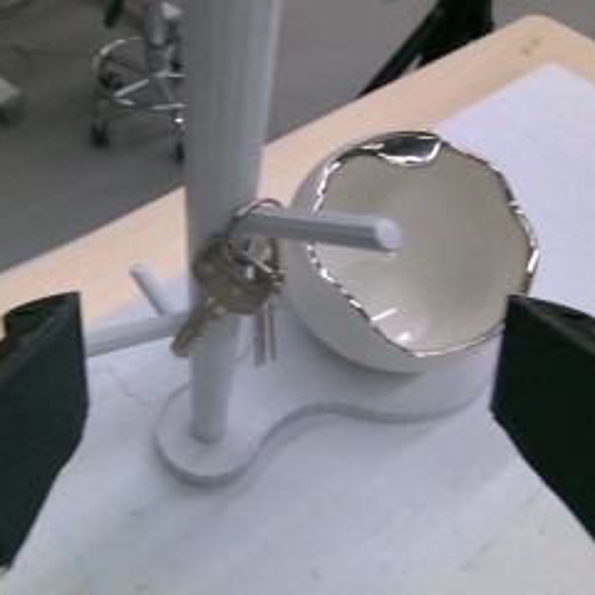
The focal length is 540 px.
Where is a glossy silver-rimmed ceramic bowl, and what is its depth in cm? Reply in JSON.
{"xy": [402, 308], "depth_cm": 34.7}
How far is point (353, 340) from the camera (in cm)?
28.1
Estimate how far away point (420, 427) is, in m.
0.320
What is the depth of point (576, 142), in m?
0.476
